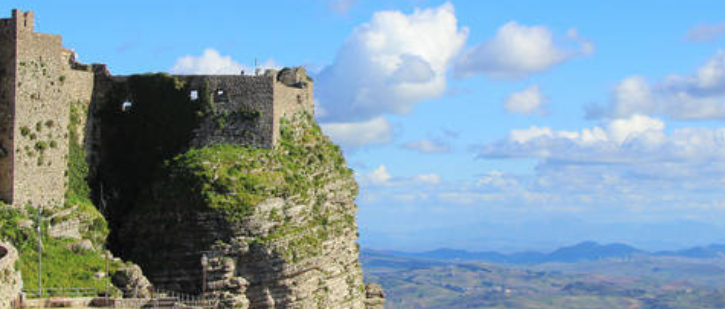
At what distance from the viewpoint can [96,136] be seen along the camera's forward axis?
239 feet

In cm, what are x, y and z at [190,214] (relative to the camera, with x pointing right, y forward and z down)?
(-957, 6591, 333)

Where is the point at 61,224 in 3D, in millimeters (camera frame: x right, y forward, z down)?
(-16645, 65778, 3838)

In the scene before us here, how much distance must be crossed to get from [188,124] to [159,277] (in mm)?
10679

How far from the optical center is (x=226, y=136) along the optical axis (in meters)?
71.2

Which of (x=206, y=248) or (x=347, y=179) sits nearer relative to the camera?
(x=206, y=248)

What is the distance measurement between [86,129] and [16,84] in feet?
25.0

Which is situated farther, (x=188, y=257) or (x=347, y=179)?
(x=347, y=179)

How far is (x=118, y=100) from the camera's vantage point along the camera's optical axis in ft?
241

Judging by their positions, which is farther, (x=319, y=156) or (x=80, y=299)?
(x=319, y=156)

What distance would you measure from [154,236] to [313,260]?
9.12 metres

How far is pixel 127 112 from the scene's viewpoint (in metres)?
73.2

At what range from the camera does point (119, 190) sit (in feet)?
238

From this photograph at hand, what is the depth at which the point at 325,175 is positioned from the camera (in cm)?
7381

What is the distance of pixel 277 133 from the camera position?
2820 inches

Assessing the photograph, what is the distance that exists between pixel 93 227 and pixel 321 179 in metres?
14.0

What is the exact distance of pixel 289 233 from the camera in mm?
66954

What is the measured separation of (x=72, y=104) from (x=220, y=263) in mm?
14637

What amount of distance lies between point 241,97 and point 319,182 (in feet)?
23.0

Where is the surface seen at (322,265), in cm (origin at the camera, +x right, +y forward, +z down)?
(-233, 6936, 642)

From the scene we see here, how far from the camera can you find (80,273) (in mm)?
62472
